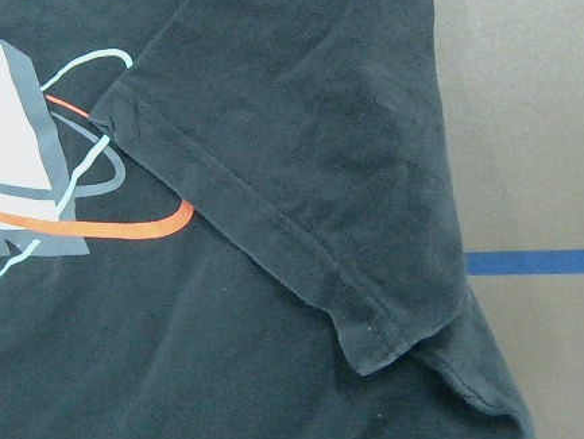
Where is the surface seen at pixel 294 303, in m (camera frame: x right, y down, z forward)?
(0.001, 0.037, 0.280)

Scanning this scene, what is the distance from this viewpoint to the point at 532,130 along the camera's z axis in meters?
0.270

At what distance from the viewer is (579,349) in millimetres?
262

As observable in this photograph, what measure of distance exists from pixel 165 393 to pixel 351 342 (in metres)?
0.094

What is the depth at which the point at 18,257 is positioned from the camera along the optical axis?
31.6 cm

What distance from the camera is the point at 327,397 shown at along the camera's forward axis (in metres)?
0.273

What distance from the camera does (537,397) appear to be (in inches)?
10.39

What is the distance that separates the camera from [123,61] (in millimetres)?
309

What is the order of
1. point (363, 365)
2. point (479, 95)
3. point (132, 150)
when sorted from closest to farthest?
point (363, 365) → point (479, 95) → point (132, 150)

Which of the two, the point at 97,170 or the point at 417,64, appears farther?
the point at 97,170

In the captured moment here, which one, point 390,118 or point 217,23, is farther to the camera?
point 217,23

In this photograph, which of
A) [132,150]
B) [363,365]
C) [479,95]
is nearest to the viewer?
[363,365]

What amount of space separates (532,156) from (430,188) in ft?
0.172

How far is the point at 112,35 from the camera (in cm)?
31.1

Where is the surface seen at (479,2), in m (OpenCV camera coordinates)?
(0.085, -0.098, 0.278)

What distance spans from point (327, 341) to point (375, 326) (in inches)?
1.31

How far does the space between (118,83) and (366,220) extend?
0.142 meters

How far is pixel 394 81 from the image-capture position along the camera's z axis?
0.866ft

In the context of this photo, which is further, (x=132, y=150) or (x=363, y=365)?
(x=132, y=150)

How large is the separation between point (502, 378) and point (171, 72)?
201mm

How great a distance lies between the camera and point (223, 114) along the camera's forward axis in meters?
0.292

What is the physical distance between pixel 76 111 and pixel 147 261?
0.282ft

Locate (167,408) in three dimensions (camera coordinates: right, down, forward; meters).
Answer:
(-0.056, 0.086, 0.289)
